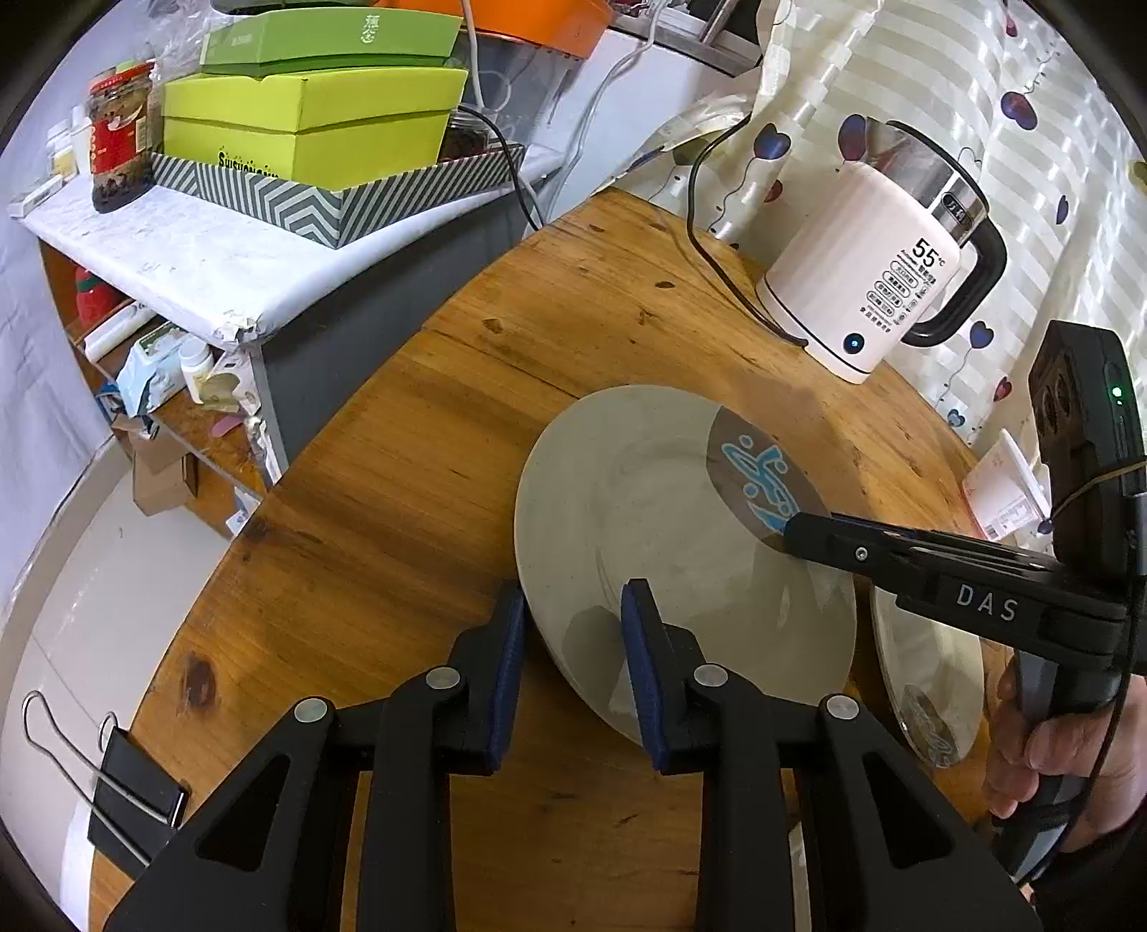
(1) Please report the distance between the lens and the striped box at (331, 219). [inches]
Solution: 7.2in
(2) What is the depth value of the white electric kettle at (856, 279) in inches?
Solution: 10.8in
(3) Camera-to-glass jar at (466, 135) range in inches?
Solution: 10.8in
